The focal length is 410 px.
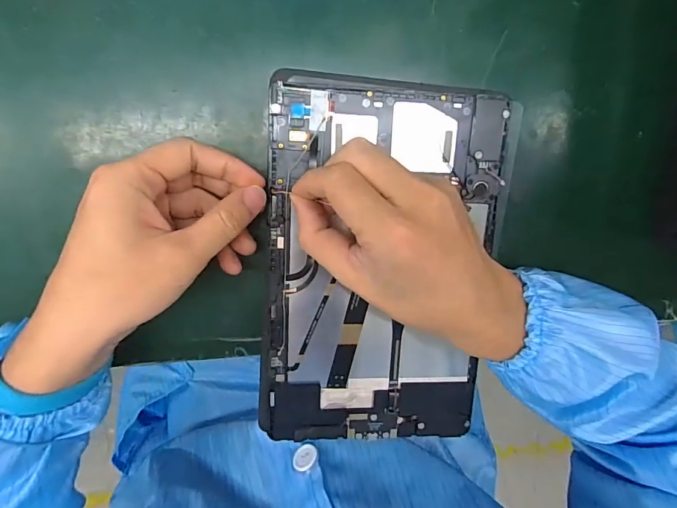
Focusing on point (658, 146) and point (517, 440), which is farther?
point (517, 440)

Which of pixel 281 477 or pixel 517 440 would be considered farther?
pixel 517 440

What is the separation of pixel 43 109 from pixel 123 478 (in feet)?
1.243

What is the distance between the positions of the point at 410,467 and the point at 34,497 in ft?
0.799

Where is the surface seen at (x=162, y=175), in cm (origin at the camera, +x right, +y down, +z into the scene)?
(-9.5, -4.2, 22.1)

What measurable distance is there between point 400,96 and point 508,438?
1.585ft

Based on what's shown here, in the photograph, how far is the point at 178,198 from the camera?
0.830ft

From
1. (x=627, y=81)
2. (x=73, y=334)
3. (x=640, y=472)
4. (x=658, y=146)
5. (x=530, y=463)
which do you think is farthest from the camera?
(x=530, y=463)

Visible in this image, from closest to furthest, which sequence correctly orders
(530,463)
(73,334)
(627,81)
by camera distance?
(73,334) < (627,81) < (530,463)

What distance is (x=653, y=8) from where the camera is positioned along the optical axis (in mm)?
319

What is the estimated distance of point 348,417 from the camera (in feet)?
0.960

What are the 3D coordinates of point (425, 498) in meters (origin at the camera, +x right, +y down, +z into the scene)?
(0.062, 0.173, 0.287)

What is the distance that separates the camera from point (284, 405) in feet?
0.940

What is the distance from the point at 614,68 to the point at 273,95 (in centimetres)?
31.1

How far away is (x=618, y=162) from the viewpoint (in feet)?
1.135

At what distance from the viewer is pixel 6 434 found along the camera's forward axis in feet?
0.698

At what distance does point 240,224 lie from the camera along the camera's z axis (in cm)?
23.1

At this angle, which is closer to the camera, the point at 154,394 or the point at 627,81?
the point at 627,81

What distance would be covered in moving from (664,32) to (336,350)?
34.9cm

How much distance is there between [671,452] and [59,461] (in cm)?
38.4

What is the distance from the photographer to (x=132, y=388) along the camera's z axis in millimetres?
455

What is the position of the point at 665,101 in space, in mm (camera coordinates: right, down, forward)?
(250, -117, 308)

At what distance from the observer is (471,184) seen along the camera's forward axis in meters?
0.263
